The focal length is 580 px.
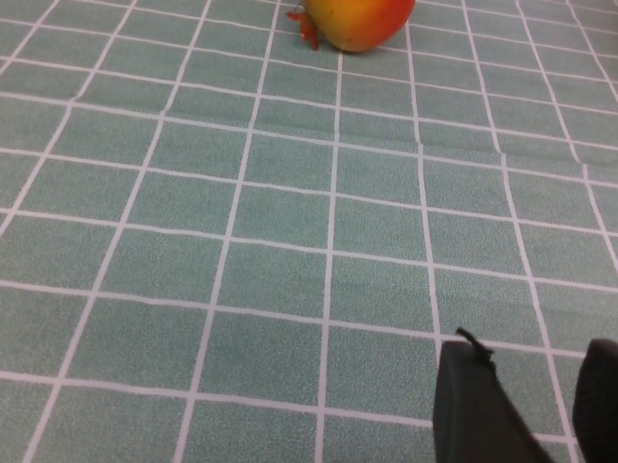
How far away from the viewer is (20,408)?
204 millimetres

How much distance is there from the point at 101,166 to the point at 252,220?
8.3cm

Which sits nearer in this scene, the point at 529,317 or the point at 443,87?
the point at 529,317

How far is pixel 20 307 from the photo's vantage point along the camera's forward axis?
23.1cm

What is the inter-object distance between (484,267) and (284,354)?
4.40 inches

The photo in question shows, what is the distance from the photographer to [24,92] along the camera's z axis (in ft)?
1.07

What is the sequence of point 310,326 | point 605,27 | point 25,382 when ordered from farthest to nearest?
point 605,27
point 310,326
point 25,382

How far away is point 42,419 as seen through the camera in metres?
0.20

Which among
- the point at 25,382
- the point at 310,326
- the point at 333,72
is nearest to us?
the point at 25,382

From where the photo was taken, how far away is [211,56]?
37.8cm

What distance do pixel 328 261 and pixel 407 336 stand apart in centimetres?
5.1

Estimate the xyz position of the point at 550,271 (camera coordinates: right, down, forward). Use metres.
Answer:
(0.118, 0.020, 0.287)

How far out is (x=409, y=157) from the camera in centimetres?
33.3

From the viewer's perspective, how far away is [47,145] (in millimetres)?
299

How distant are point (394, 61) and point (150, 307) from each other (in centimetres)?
25.7

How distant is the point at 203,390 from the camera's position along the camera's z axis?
21.8cm

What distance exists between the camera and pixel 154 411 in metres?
0.21

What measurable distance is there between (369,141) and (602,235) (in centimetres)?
13.6

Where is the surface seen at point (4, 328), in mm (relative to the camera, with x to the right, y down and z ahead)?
(-117, 37, 224)

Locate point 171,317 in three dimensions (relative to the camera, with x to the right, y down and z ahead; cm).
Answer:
(-5.6, 3.6, 23.8)

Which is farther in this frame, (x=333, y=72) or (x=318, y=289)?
(x=333, y=72)

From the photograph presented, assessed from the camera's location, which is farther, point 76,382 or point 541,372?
point 541,372

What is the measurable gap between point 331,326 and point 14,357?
0.404ft
